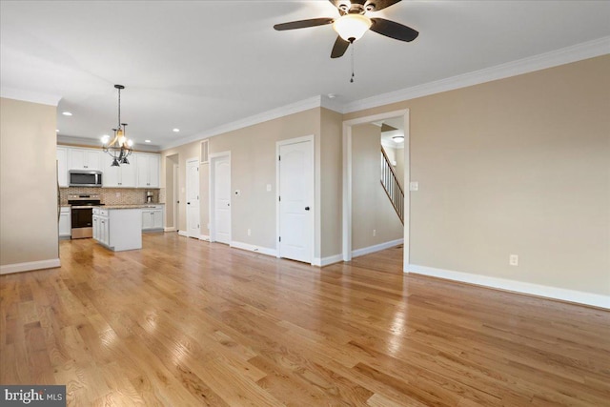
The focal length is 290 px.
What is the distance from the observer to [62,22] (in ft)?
8.41

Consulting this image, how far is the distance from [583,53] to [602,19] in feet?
1.81

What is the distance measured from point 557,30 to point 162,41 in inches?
150

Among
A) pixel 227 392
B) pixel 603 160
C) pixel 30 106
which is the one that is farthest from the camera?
pixel 30 106

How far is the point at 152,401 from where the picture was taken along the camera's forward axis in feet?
5.24

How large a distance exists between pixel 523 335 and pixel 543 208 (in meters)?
1.60

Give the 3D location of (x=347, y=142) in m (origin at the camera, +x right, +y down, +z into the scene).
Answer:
(0.74, -1.07, 5.02)

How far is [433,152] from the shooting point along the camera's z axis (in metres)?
4.05

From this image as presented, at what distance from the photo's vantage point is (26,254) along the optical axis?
170 inches

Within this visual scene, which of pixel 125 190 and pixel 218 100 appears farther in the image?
pixel 125 190

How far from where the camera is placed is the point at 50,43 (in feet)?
9.54

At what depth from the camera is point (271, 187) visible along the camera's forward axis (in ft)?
17.9

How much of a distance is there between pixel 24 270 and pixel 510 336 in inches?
244

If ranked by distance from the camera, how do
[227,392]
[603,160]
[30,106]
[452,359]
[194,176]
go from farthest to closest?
1. [194,176]
2. [30,106]
3. [603,160]
4. [452,359]
5. [227,392]

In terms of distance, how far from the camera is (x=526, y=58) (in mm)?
3256

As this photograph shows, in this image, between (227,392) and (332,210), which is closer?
(227,392)

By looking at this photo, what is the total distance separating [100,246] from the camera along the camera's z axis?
21.4 ft

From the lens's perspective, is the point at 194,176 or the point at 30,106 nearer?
the point at 30,106

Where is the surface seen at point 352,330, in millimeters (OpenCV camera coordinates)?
(406, 1090, 2467)

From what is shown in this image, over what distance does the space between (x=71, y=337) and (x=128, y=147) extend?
358 centimetres

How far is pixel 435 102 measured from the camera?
4023mm

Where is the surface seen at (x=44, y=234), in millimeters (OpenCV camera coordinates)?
(-4045, 473, 4453)

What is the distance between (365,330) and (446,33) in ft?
9.43
